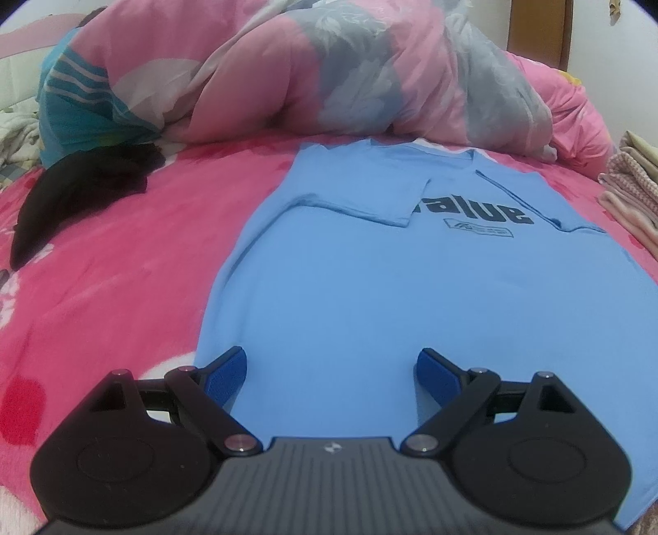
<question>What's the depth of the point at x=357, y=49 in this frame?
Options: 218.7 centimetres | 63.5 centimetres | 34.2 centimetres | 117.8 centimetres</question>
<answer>34.2 centimetres</answer>
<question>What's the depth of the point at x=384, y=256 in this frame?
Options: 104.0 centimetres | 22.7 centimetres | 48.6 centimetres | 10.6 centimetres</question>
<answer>22.7 centimetres</answer>
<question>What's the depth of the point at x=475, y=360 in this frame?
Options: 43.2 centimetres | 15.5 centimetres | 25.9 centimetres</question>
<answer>15.5 centimetres</answer>
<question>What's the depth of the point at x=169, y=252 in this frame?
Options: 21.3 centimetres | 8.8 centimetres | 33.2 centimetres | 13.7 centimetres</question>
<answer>21.3 centimetres</answer>
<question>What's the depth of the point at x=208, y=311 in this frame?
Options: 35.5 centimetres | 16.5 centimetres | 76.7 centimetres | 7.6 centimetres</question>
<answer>16.5 centimetres</answer>
